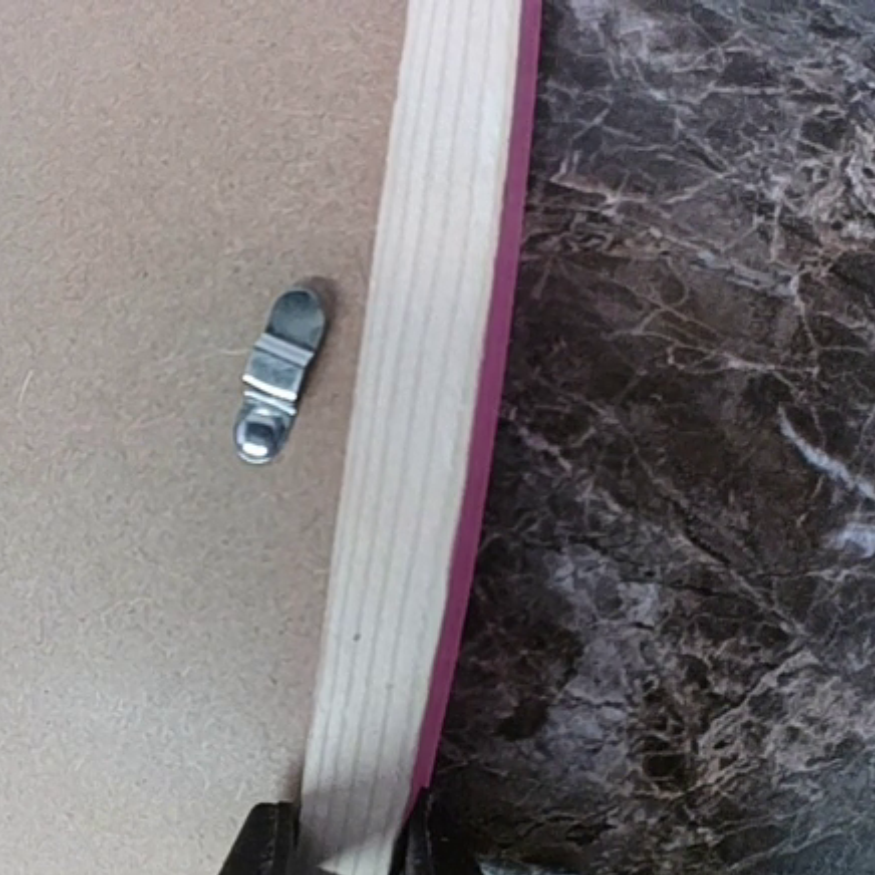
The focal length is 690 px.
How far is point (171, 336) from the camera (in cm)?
9.8
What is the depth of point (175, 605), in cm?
10.1
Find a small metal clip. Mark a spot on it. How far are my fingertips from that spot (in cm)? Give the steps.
Where the fingertips would meet: at (349, 832), depth ≈ 9.4 cm
Small metal clip: at (281, 356), depth ≈ 9.2 cm
Forward = object depth − fingertip depth = 9.2 − 9.4 = -0.2 cm
Right of the fingertips ≈ -0.9 cm
Down from the fingertips ≈ -6.9 cm
Total distance = √(forward² + right² + down²) = √((-0.2)² + (-0.9)² + (-6.9)²) = 7.0 cm
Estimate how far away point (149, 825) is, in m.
0.108
